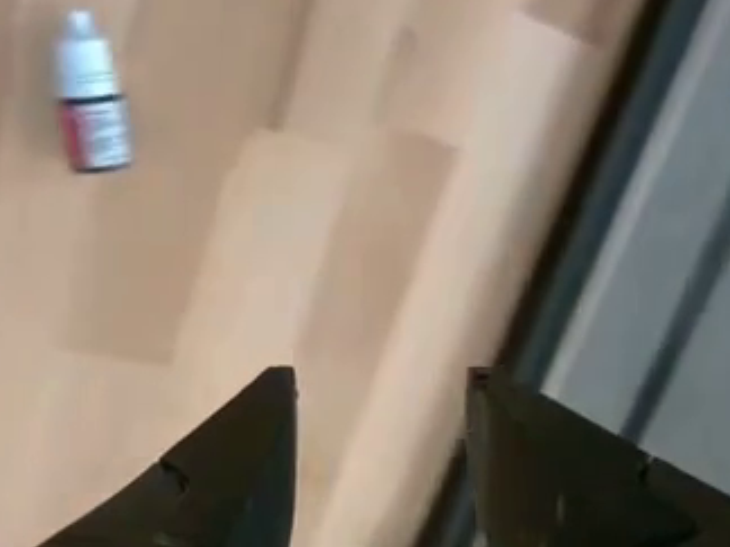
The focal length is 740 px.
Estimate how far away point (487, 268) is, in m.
0.31
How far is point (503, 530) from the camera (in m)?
0.10
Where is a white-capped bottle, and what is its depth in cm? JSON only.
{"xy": [91, 95], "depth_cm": 21.9}
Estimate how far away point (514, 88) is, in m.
0.29
